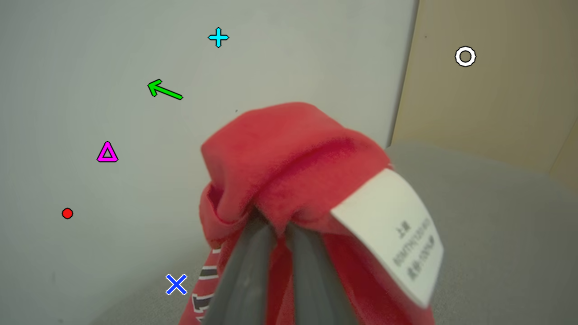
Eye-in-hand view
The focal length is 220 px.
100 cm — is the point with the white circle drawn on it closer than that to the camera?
yes
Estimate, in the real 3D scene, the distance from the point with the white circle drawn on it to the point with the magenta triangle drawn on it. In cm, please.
99.0
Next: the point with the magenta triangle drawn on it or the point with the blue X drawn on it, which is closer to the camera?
point with the blue X drawn on it
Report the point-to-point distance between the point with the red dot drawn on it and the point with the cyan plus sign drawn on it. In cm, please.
39.2
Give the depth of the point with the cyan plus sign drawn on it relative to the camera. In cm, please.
40.7
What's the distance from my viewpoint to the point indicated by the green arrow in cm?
35.7
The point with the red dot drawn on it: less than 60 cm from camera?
yes
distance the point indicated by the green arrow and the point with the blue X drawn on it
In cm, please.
30.5
